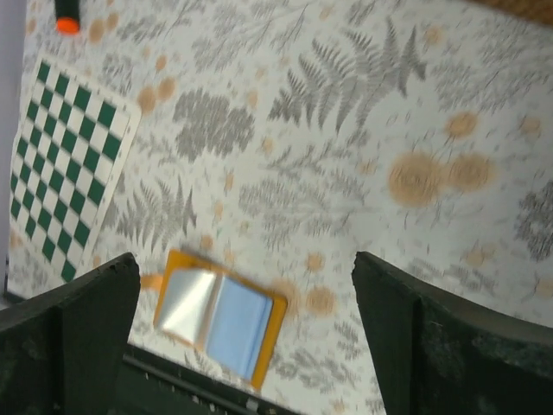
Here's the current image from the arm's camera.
Would the spot at x=212, y=48 be more than 10 inches from the camera in this shot? (yes/no) Yes
Would the spot at x=34, y=351 be more than 1 inch from the camera in this shot? (yes/no) Yes
Would the spot at x=6, y=167 be more than 10 inches from the camera in this shot? (yes/no) Yes
Would the spot at x=340, y=241 be more than 20 inches from the camera in this shot? (yes/no) No
Would the spot at x=406, y=377 be more than 3.1 inches from the camera in this shot? (yes/no) Yes
Would the spot at x=453, y=166 be more than 30 inches from the camera in this shot? (yes/no) No
